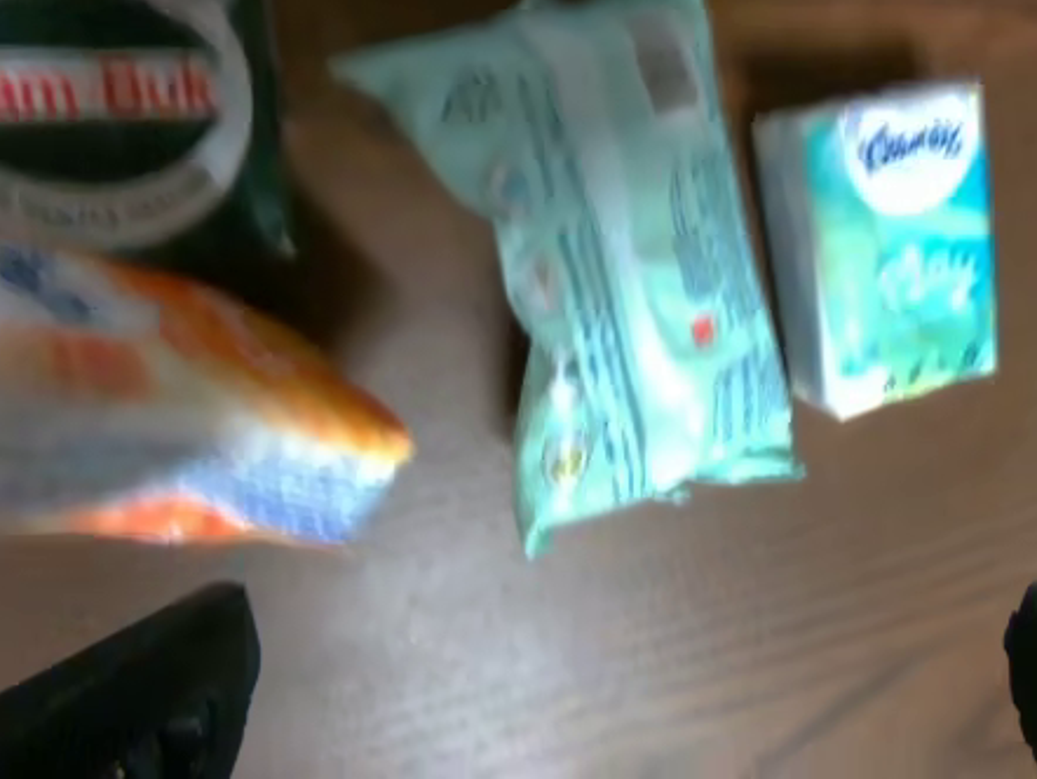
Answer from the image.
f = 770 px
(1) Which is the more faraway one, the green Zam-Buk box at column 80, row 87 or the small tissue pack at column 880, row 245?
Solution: The small tissue pack
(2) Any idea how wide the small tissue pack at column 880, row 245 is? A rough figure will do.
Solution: 2 inches
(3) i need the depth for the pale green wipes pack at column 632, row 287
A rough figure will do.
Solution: 6 inches
